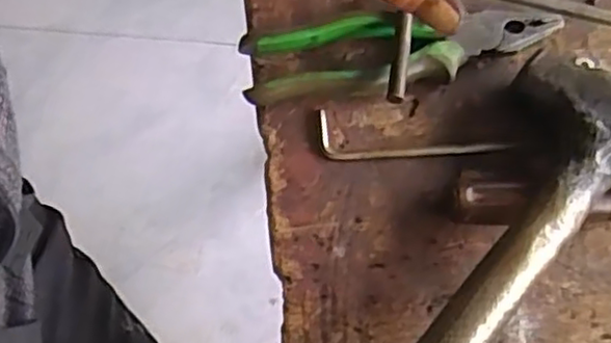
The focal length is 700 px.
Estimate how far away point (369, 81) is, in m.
0.411
